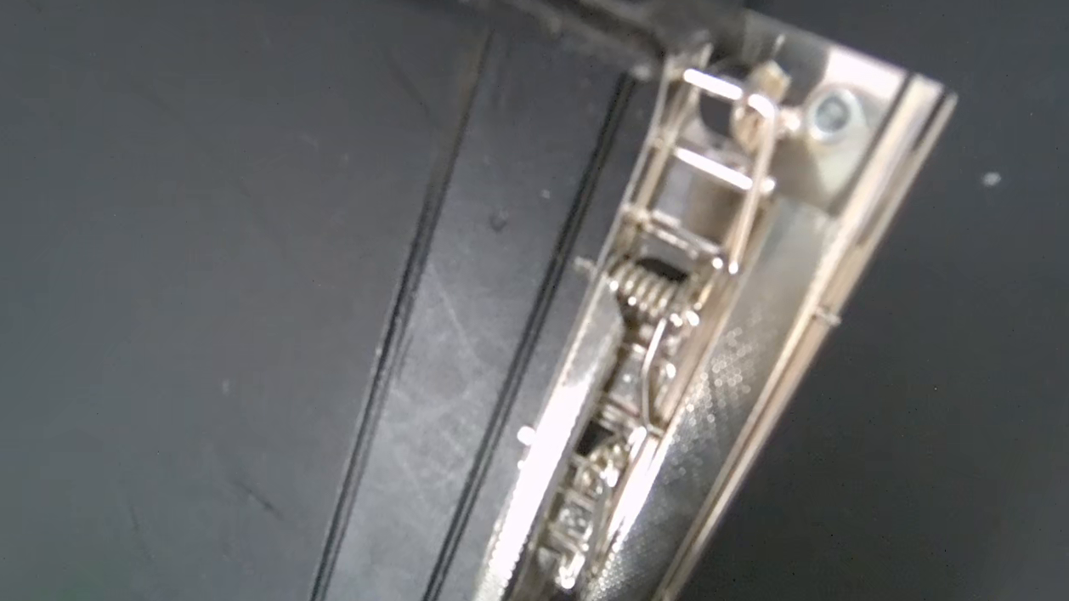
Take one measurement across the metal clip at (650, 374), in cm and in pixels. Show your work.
Actual size: about 3.2 cm
Opposite edges: (573, 332), (765, 438)
Size in pixels = sqrt((765 - 573)^2 + (438 - 332)^2) = 219 px
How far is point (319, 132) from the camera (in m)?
0.087
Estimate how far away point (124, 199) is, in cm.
9.9
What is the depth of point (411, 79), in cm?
8.2
